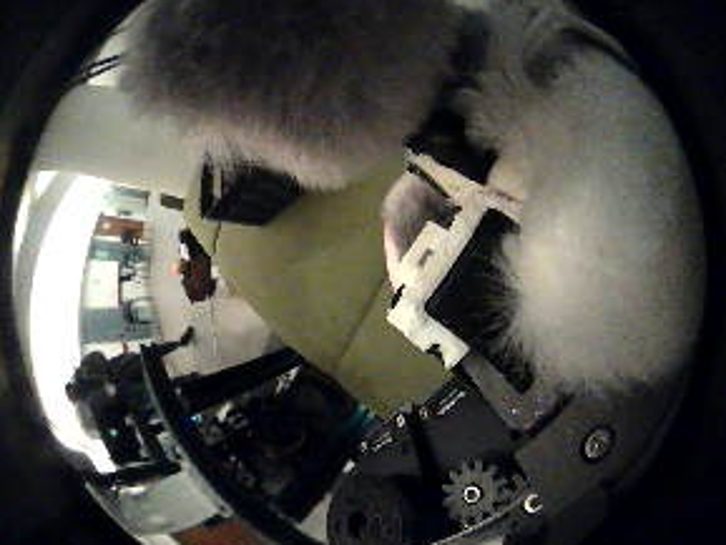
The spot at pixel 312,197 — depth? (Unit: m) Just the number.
0.37

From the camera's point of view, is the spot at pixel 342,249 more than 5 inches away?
Yes

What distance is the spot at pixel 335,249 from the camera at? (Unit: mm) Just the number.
345

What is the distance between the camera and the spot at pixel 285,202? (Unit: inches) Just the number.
14

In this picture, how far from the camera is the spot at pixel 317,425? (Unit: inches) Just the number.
19

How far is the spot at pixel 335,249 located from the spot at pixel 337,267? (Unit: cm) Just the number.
3

